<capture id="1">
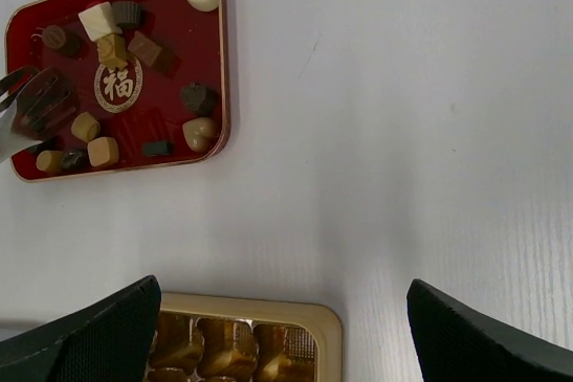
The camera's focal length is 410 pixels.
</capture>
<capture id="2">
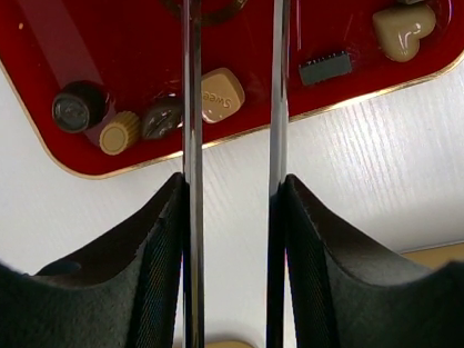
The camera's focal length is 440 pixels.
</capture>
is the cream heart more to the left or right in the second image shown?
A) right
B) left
A
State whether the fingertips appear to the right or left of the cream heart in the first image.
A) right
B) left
A
